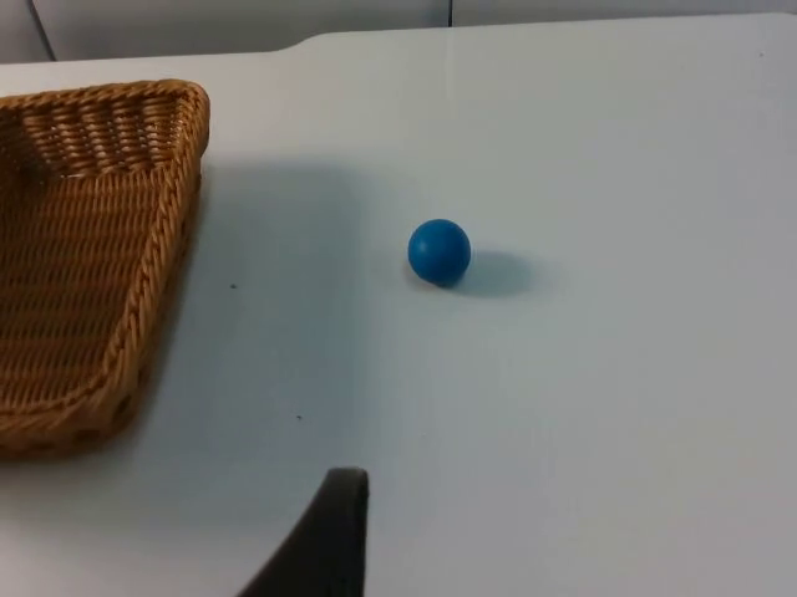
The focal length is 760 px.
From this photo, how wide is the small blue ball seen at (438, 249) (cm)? 4.2 centimetres
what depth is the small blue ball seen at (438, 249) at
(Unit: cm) 48.9 centimetres
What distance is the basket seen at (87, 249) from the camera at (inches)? 21.3 inches
